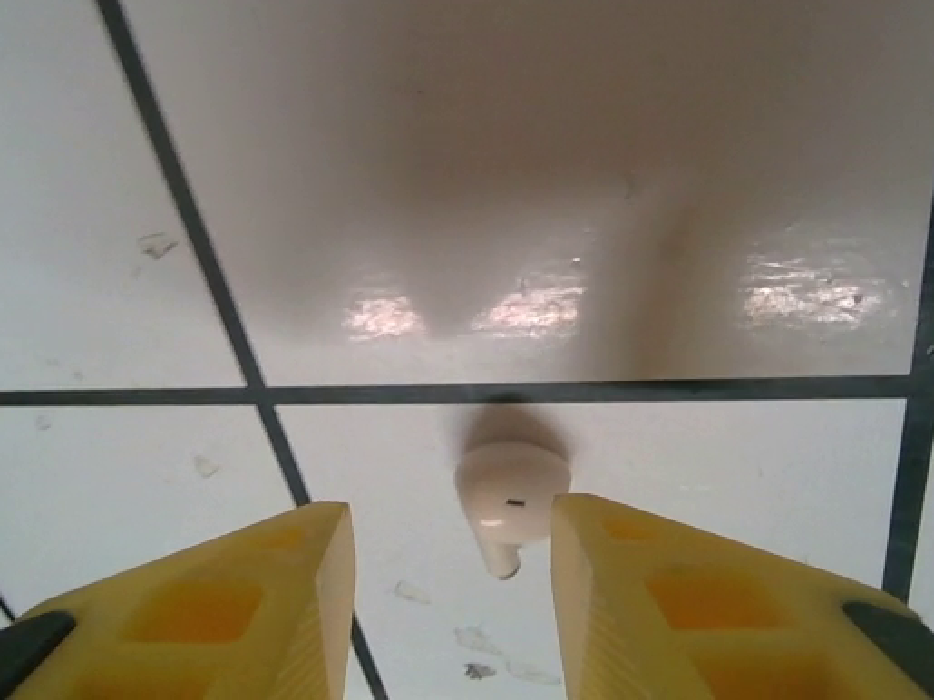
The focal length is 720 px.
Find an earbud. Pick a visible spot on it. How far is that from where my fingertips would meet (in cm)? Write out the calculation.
Where the fingertips would meet: pixel (450, 536), depth ≈ 9.3 cm
Earbud: pixel (510, 483), depth ≈ 10.8 cm
Ahead = object depth - fingertip depth = 10.8 - 9.3 = 1.5 cm
Right of the fingertips ≈ 0.9 cm
Down from the fingertips ≈ -0.3 cm
Total distance = √(ahead² + right² + down²) = √(1.5² + 0.9² + (-0.3)²) = 1.8 cm
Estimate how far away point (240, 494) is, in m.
0.14
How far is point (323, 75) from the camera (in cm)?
9.2
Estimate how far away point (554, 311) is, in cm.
10.2
